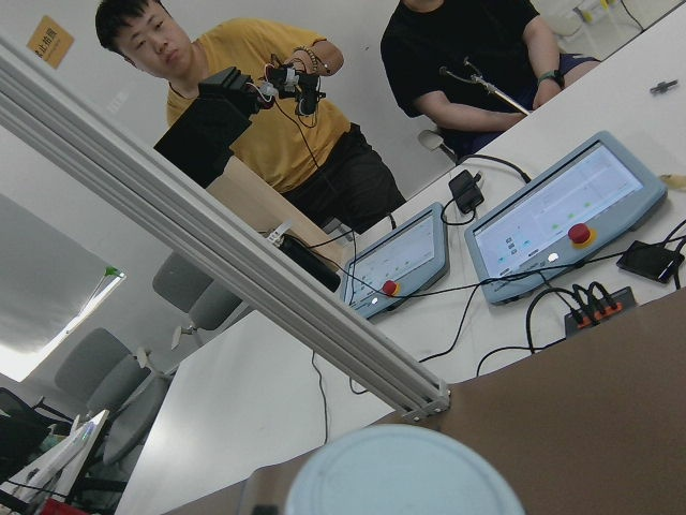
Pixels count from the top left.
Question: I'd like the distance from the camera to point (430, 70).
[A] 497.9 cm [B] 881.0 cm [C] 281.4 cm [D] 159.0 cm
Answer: D

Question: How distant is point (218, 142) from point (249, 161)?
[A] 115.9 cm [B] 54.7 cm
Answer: B

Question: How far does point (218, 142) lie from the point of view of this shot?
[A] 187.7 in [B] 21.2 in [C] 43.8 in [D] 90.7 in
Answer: C

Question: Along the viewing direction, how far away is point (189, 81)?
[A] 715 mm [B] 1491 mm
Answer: B

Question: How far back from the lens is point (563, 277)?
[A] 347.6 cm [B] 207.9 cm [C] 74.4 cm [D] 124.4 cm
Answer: C

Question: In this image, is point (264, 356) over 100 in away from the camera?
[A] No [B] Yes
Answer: A

